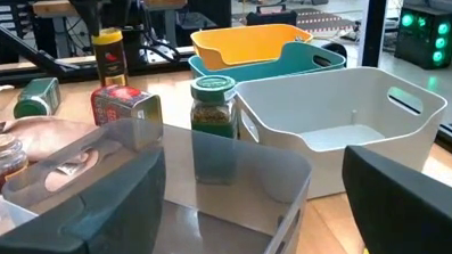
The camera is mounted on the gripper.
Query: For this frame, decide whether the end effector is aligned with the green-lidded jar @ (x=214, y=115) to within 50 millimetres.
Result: no
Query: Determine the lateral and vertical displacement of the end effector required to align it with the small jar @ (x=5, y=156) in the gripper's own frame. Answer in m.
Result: 0.229 metres to the left, 0.129 metres down
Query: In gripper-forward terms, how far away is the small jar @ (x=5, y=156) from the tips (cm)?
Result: 23.1 centimetres
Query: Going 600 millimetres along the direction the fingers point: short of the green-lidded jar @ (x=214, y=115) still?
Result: no
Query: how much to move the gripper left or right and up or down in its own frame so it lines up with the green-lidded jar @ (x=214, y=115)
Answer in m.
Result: 0.017 metres to the left, 0.084 metres down
